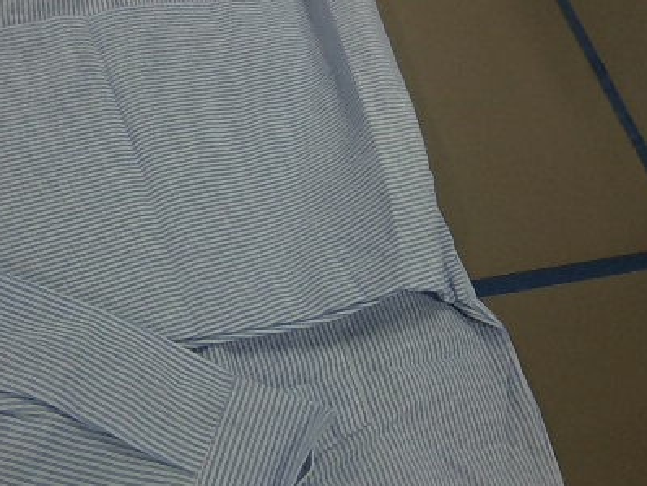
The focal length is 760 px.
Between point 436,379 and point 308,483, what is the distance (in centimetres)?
7.8

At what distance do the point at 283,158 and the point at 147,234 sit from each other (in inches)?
3.35

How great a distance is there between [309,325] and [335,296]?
0.058 feet

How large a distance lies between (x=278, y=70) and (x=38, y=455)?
23.4 cm

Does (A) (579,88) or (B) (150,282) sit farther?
(A) (579,88)

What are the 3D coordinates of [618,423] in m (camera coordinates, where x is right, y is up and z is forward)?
(0.139, -0.086, 0.372)

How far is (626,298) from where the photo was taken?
411 millimetres

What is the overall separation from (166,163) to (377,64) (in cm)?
12.7

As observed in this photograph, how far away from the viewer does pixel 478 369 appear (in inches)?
14.12

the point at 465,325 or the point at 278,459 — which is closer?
the point at 278,459

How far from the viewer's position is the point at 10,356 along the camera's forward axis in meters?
0.280

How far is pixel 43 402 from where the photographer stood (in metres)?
0.274

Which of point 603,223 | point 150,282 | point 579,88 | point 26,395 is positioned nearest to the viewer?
point 26,395

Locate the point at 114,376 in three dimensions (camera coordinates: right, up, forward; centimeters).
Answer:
(-8.1, -5.2, 28.8)

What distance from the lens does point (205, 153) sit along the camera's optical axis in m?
0.365

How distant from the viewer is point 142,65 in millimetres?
378

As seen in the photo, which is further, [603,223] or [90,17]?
[603,223]

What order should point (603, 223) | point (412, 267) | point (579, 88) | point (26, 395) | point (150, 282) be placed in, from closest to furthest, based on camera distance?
1. point (26, 395)
2. point (150, 282)
3. point (412, 267)
4. point (603, 223)
5. point (579, 88)

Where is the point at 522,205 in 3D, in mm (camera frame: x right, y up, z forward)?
(106, 20, 418)

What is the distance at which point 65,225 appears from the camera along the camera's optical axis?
0.321m

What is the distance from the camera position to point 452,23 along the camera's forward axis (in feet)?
1.537

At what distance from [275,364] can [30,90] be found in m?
0.174

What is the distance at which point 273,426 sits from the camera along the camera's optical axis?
0.978 ft
